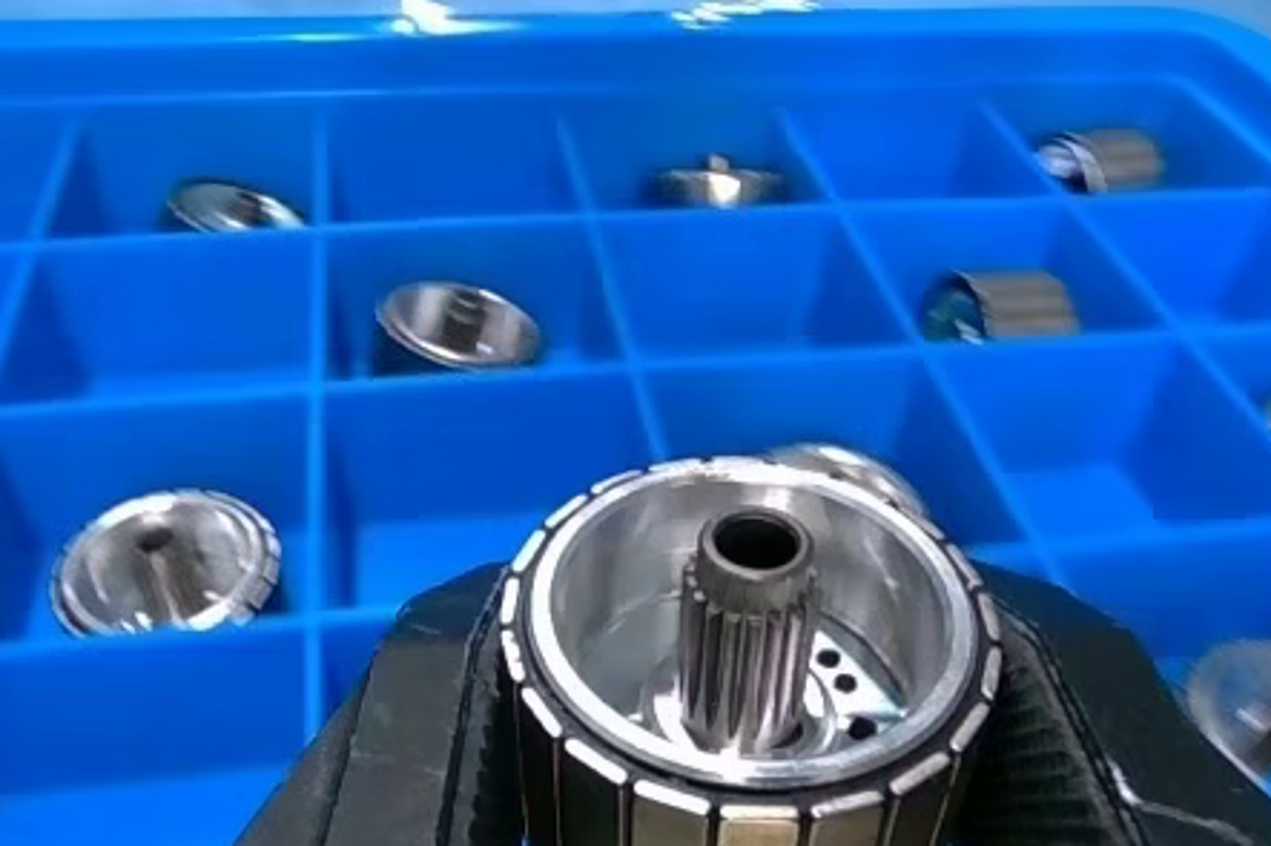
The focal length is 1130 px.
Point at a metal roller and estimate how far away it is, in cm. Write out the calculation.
Location: (747, 715)
Endpoints: (520, 719), (985, 719)
Size in the image = 985 − 520 = 465 px
Physical size ≈ 3.1 cm
Depth = focal length × physical size ÷ size in the image = 1130 × 3.1 ÷ 465 = 7.5 cm
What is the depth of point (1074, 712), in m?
0.072
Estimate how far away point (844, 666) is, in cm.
8.7
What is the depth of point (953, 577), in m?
0.082
